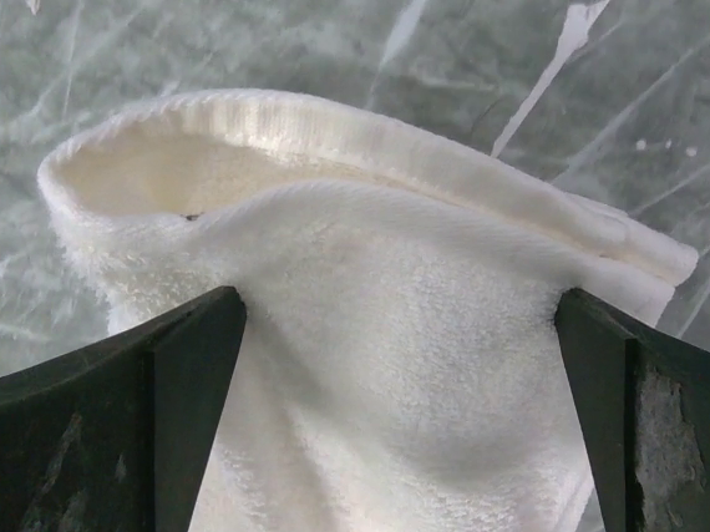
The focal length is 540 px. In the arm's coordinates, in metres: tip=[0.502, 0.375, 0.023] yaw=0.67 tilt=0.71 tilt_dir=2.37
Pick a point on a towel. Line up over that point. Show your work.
Towel: at (400, 253)
Where the gripper would land: (398, 299)
Offset right in the image ≈ 0.001 m
Offset up in the image ≈ 0.014 m
Image right, in the arm's axes = (cos(yaw), sin(yaw)) = (cos(0.67), sin(0.67)) = (0.784, 0.621)
Image up, in the arm's axes = (-sin(yaw), cos(yaw)) = (-0.621, 0.784)
Move = offset right × image right + offset up × image up = 0.001 × (0.784, 0.621) + 0.014 × (-0.621, 0.784) = (-0.008, 0.012) m
New position = tip + move = (0.502, 0.375) + (-0.008, 0.012) = (0.494, 0.387) m
Distance to move = √((-0.008)² + 0.012²) = 0.014 m
Lined up to begin with (within 0.02 m)? 0.014 < 0.02, so yes
